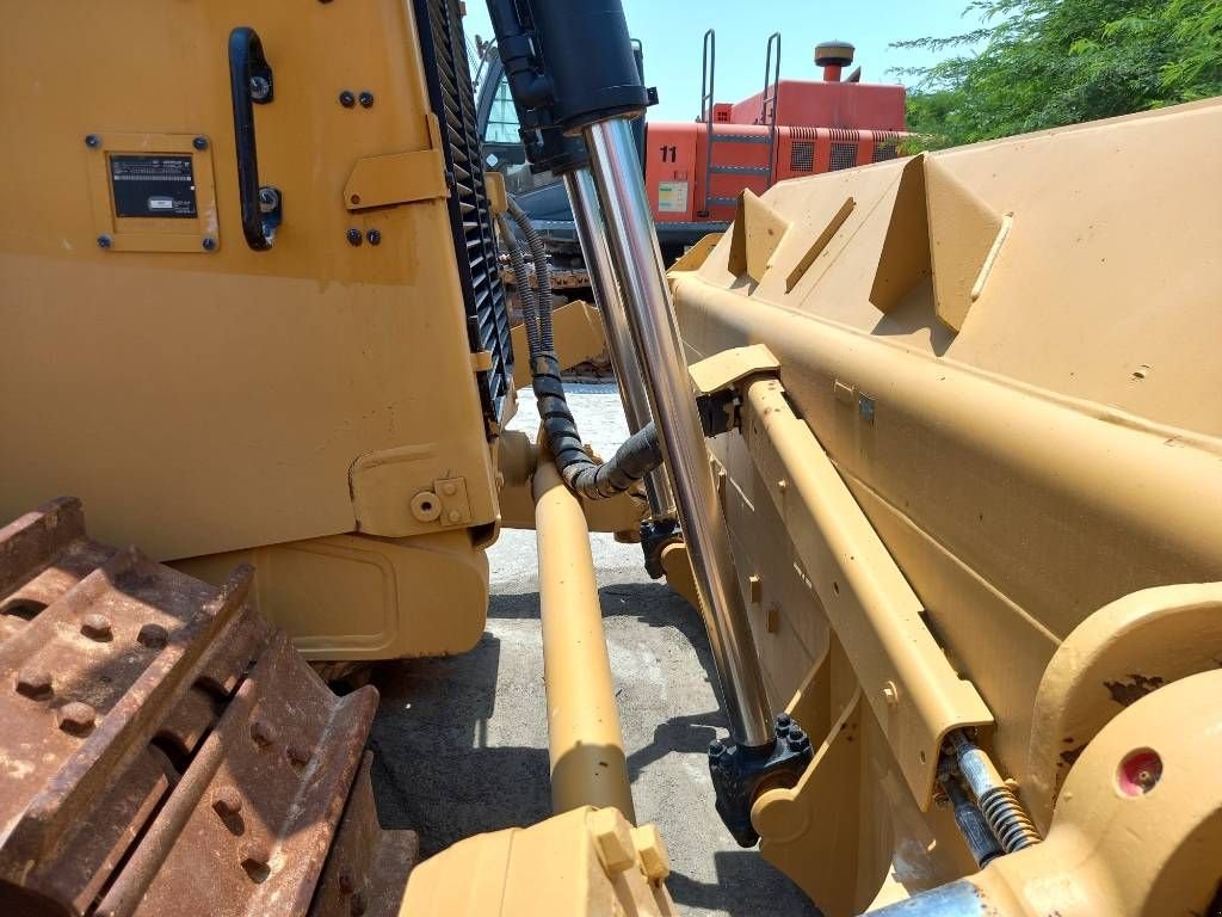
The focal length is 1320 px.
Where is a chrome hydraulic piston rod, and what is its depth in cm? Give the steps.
Location: (677, 425)
Edges: (604, 122), (755, 744)
Size in the image = √((755 − 604)² + (744 − 122)²) = 640 px
Real size ≈ 90.9 cm
Depth = focal length × real size / size in the image = 1320 × 90.9 / 640 = 187.5 cm
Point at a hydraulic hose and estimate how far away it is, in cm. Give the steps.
Location: (554, 388)
Edges: (500, 214), (612, 496)
Size in the image = √((612 − 500)² + (496 − 214)²) = 303 px
Real size ≈ 62.8 cm
Depth = focal length × real size / size in the image = 1320 × 62.8 / 303 = 273.6 cm
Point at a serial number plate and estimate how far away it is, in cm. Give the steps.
Location: (153, 186)
Edges: (110, 179), (195, 192)
Size in the image = √((195 − 110)² + (192 − 179)²) = 86 px
Real size ≈ 12.1 cm
Depth = focal length × real size / size in the image = 1320 × 12.1 / 86 = 185.7 cm
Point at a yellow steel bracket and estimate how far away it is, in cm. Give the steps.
Location: (852, 576)
Edges: (730, 352), (932, 793)
Size in the image = √((932 − 730)² + (793 − 352)²) = 485 px
Real size ≈ 63.1 cm
Depth = focal length × real size / size in the image = 1320 × 63.1 / 485 = 171.7 cm
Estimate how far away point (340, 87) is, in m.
1.88
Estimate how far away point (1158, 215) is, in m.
1.47
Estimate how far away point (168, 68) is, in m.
1.83
